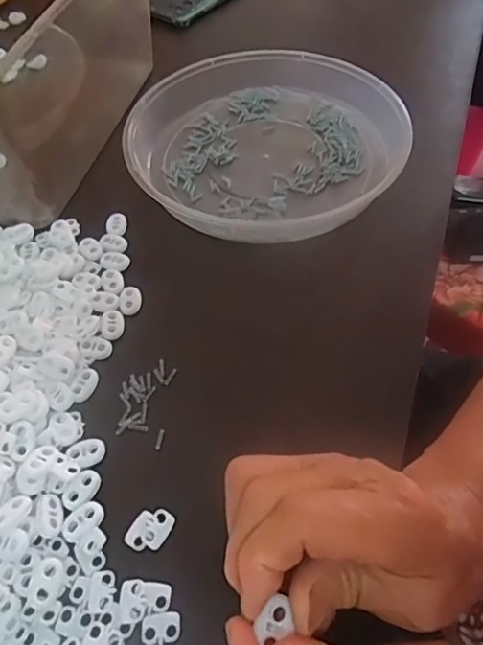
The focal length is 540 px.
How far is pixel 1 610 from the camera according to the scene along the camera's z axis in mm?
284

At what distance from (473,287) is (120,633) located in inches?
25.68

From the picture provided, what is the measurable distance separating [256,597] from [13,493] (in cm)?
16.4

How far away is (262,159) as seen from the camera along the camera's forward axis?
1.523 feet

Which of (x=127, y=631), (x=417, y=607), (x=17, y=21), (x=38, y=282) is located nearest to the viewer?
(x=417, y=607)

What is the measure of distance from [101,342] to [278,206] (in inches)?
6.86

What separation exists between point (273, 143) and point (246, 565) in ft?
1.205

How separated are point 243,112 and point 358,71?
0.375 feet

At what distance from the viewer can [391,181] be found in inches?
15.93

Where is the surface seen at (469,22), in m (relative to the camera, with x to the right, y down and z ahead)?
(0.269, -0.355, 0.593)

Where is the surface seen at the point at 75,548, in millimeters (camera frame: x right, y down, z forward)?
(-87, 117, 299)

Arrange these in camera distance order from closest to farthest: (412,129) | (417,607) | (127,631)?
(417,607) → (127,631) → (412,129)

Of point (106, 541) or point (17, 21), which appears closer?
point (106, 541)

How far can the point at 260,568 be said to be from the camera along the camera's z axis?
0.680 ft

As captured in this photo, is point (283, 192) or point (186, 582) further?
point (283, 192)

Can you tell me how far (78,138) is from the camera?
495 millimetres

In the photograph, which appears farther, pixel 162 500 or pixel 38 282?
pixel 38 282

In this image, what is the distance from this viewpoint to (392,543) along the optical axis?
0.664ft

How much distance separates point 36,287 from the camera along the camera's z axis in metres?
0.381

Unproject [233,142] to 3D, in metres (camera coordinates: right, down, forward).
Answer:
(-0.007, -0.167, 0.478)

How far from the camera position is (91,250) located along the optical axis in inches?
16.25

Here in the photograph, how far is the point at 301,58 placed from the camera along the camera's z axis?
19.63 inches
